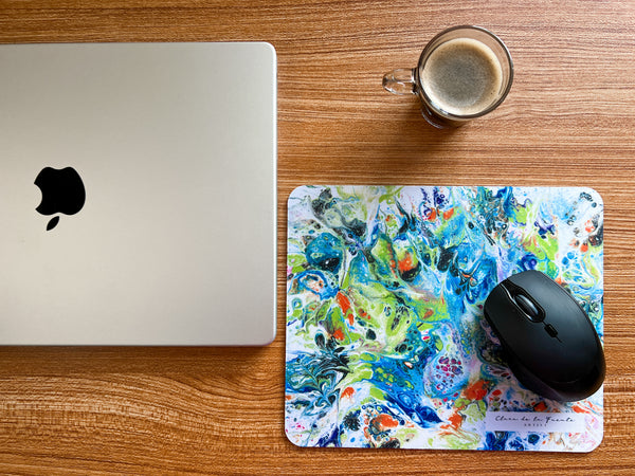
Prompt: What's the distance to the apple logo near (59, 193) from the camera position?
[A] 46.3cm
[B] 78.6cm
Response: [A]

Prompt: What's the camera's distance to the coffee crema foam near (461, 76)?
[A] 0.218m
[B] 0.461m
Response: [B]

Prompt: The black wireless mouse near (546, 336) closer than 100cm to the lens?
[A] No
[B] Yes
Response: [B]

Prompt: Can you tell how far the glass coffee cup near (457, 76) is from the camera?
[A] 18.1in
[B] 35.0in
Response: [A]

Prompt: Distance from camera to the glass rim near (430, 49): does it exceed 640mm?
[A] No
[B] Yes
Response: [A]

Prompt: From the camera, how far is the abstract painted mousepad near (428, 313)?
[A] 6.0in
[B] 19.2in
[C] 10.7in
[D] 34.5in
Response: [B]

